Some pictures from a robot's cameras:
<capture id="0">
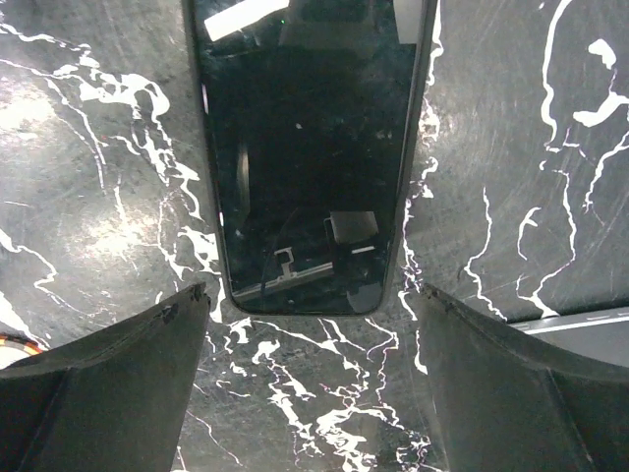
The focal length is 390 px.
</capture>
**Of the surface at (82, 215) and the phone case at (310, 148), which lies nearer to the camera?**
the phone case at (310, 148)

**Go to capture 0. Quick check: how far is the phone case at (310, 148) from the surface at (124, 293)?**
122 mm

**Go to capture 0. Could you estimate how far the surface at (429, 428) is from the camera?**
258 mm

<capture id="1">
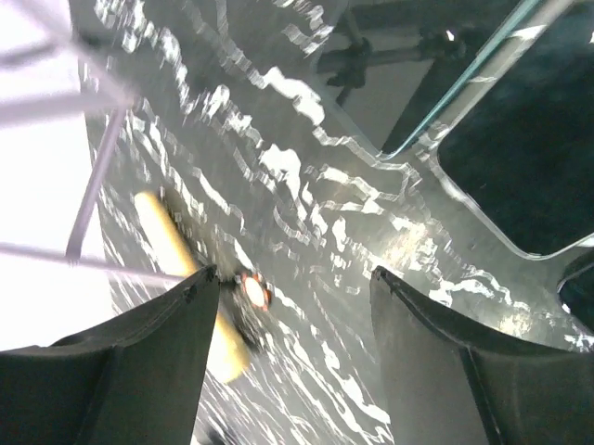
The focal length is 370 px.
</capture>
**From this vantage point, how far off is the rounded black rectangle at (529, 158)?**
150 mm

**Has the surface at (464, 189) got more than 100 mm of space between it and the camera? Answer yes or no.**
yes

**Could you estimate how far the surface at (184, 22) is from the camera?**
279 mm

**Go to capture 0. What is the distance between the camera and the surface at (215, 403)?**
243 mm

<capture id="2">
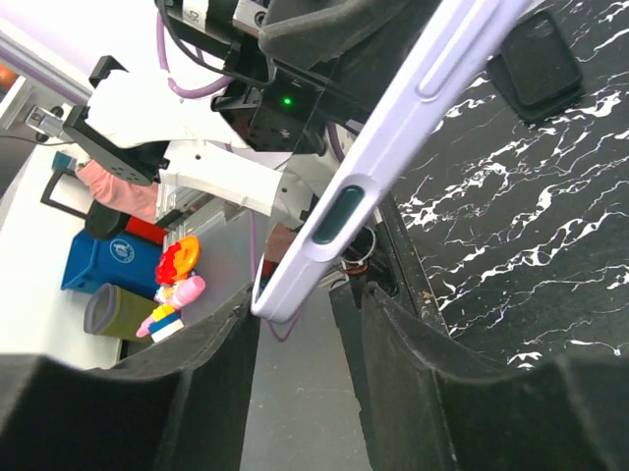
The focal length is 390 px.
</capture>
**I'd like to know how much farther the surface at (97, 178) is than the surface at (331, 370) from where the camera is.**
706 mm

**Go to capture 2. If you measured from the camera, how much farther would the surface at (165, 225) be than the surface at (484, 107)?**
480 mm

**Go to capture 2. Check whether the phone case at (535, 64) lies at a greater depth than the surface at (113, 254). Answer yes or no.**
no

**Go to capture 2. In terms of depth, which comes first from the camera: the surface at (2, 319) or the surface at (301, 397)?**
the surface at (301, 397)

